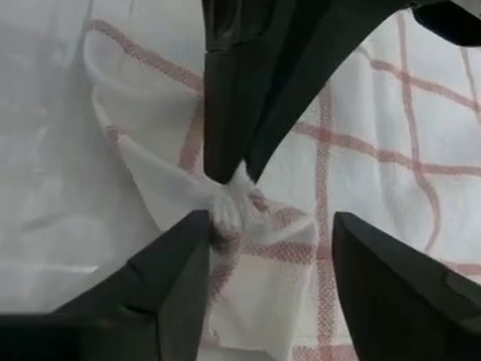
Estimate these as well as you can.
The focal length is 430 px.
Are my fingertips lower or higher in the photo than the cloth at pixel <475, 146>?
The fingertips are lower in the photo.
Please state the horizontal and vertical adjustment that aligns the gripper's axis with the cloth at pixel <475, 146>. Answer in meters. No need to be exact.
Move the gripper 0.13 m right and 0.03 m down.
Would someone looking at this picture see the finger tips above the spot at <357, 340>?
Yes.
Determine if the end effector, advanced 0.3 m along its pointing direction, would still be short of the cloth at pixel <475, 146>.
no
